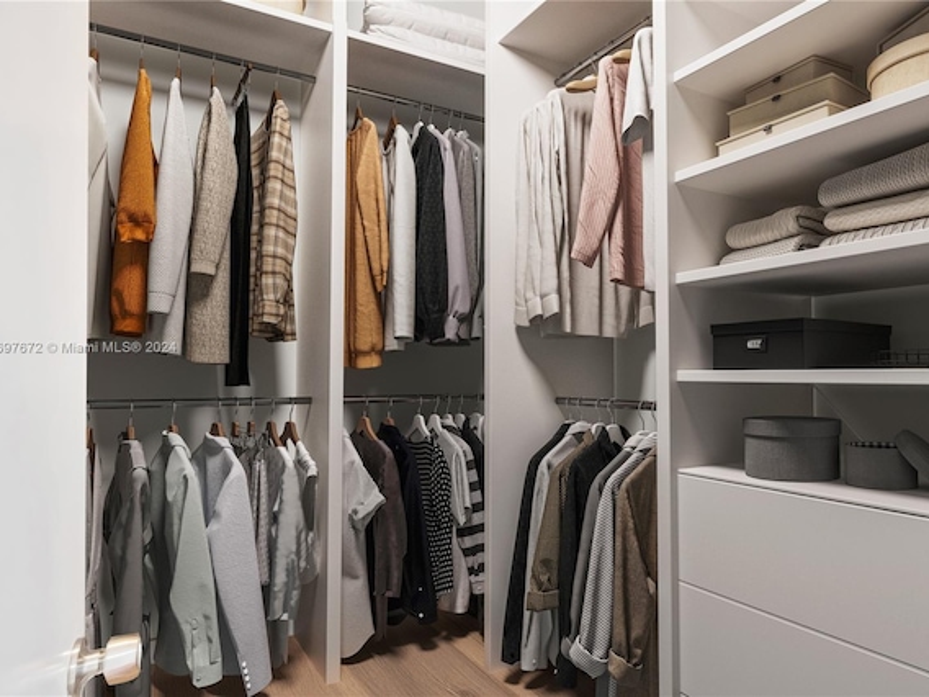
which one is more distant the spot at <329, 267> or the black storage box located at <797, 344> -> My answer is the spot at <329, 267>.
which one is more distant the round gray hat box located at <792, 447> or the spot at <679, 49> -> My answer is the spot at <679, 49>.
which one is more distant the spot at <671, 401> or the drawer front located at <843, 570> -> My answer is the spot at <671, 401>.
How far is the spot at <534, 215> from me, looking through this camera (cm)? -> Looks like 284.0 centimetres.
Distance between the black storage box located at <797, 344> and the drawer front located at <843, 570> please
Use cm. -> I'd say 54.0 centimetres.
